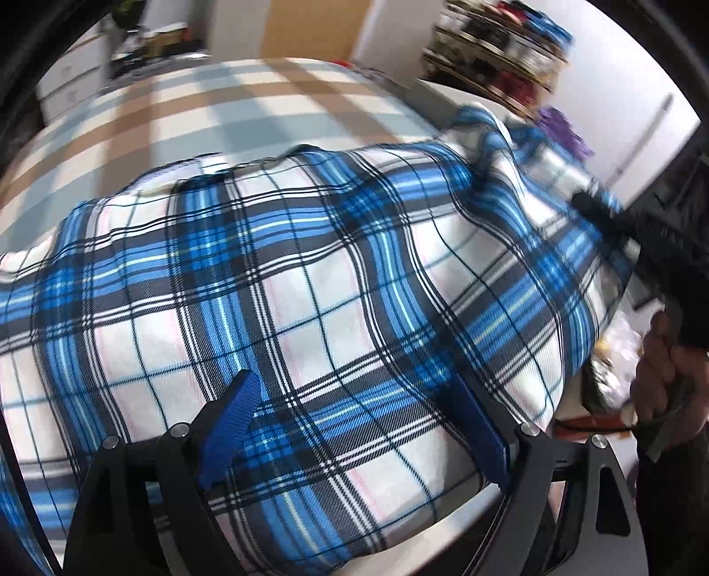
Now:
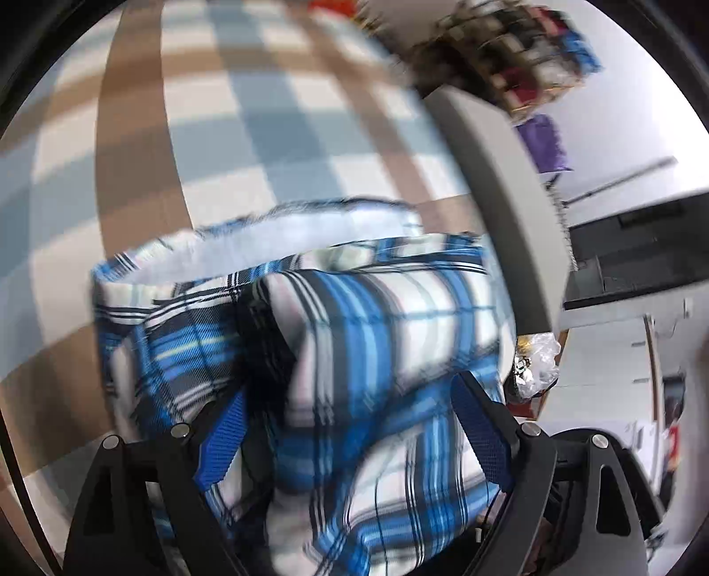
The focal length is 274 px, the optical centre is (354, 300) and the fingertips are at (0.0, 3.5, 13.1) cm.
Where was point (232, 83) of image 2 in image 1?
[211, 110]
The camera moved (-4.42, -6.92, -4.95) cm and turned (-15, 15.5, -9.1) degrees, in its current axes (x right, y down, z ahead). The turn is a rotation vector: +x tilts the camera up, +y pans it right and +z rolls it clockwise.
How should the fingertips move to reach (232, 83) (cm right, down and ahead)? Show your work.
Match in image 1: (211, 110)
Lens distortion: too large to triangulate
Estimated depth ~ 13.9 cm
Right of the camera ~ -9.0 cm
Down from the camera ~ -16.1 cm
From the fingertips = (right, down, depth) - fingertips = (-9.0, -16.1, 13.9) - (0.0, 3.5, 13.1) = (-9.0, -19.6, 0.8) cm
If I closed now, would that point be between the fingertips? no
